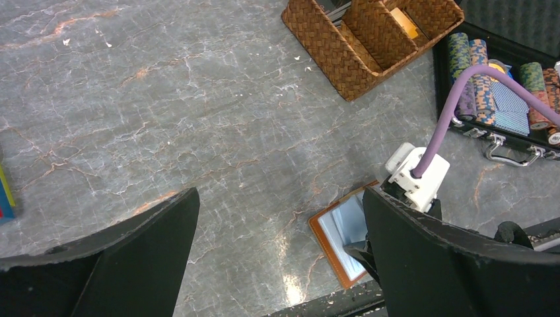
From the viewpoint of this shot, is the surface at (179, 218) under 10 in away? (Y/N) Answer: Y
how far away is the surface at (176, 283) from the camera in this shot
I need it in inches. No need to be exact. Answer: 5 in
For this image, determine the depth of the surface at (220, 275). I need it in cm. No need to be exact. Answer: 34 cm
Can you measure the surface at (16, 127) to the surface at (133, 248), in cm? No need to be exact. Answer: 35 cm
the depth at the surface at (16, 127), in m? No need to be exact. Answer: 0.32 m
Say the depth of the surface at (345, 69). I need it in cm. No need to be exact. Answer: 42 cm
